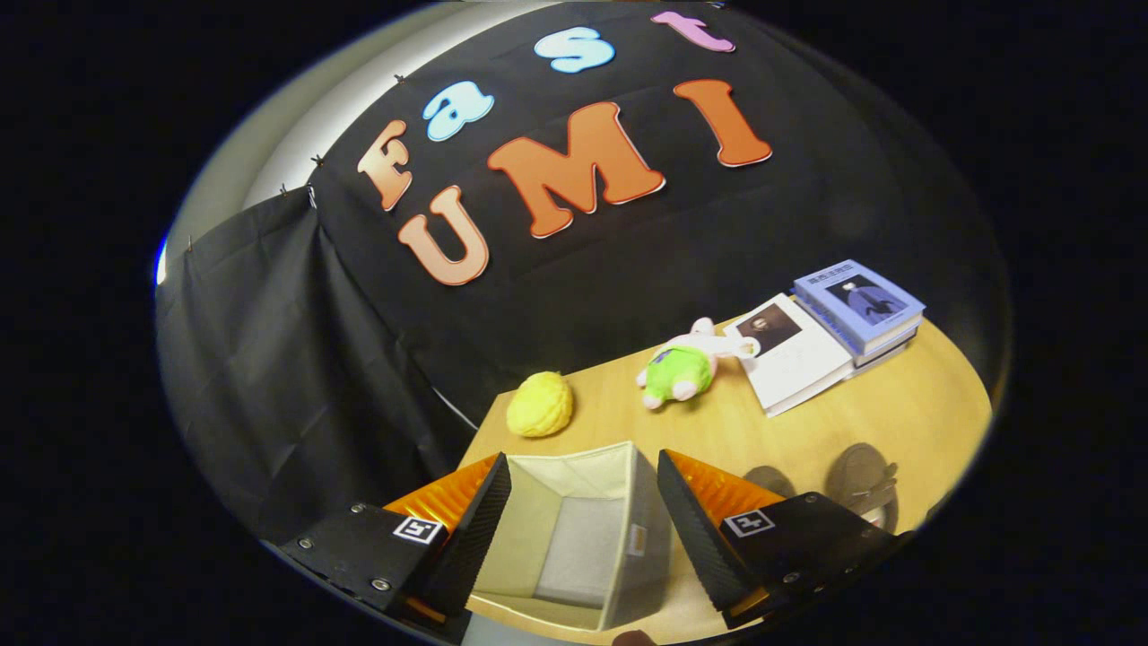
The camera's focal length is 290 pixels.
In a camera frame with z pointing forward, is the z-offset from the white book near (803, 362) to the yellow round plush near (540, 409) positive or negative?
positive
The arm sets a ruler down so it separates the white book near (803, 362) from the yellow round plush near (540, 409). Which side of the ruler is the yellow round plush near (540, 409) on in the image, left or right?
left
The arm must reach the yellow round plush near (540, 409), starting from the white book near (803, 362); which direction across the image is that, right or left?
left
